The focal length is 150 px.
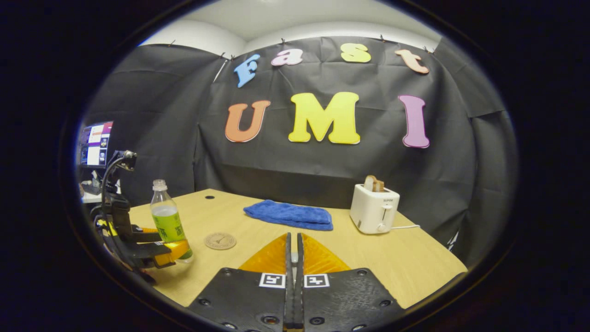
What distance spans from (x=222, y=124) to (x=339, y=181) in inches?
32.22

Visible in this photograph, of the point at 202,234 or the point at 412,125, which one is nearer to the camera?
the point at 202,234

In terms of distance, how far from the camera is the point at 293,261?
0.091 m

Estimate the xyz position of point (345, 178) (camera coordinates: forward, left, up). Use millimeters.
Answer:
(637, -220, -43)

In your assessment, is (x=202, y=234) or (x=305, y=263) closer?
(x=305, y=263)

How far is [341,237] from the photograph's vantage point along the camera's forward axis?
42.0cm

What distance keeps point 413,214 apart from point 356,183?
0.386m

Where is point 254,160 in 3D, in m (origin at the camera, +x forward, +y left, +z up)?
(0.778, 0.234, 0.060)

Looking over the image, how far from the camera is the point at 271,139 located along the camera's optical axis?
2.463 feet

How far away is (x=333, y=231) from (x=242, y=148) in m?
0.687

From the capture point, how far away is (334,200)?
669 mm

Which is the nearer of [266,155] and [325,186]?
[325,186]

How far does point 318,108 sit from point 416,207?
0.768 meters

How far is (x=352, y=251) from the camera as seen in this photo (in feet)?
1.084

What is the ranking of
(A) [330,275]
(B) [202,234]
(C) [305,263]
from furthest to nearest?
(B) [202,234] > (C) [305,263] > (A) [330,275]

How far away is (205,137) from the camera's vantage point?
861mm

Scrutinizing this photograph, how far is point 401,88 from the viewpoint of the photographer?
499 millimetres

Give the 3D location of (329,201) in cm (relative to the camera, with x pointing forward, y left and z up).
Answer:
(67.6, -15.6, -17.1)

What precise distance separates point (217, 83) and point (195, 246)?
4.057 feet

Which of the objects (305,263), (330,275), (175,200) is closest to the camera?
(330,275)

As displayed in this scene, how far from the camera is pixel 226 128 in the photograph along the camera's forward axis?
33.13 inches

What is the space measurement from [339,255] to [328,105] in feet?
2.323

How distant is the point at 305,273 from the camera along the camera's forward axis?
0.242 feet
